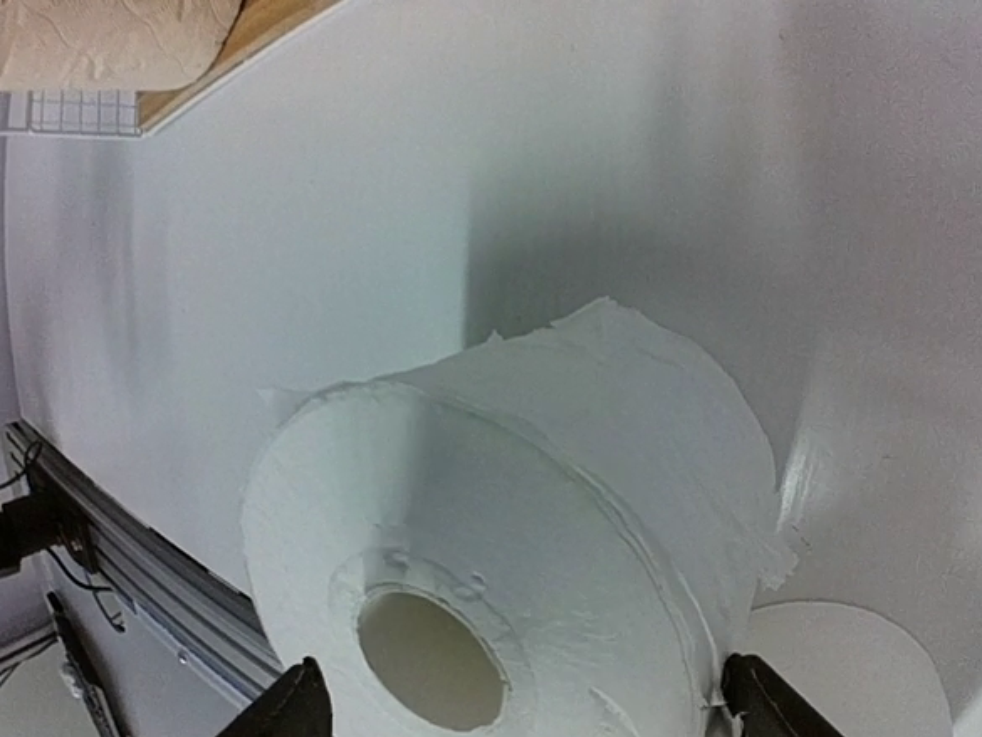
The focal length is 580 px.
Q1. Which way does the nearer-to-shelf white roll seen at (512, 538) slide in the picture if it's pulled away from the beige roll seen at (140, 59), left or right?
A1. right

Q2. Someone says the beige roll seen at (140, 59) is nearer to the camera than the nearer-to-shelf white roll seen at (512, 538). Are they right?
A2. no

Q3. Towing the nearer-to-shelf white roll seen at (512, 538) and the beige roll seen at (140, 59) away from the lens together, is the beige roll seen at (140, 59) the trailing one?
A3. no

Q4. A lid slides in horizontally and hides the beige roll seen at (140, 59) only after hiding the nearer-to-shelf white roll seen at (512, 538). From which side of the image does it enter: right or left?
A4. right

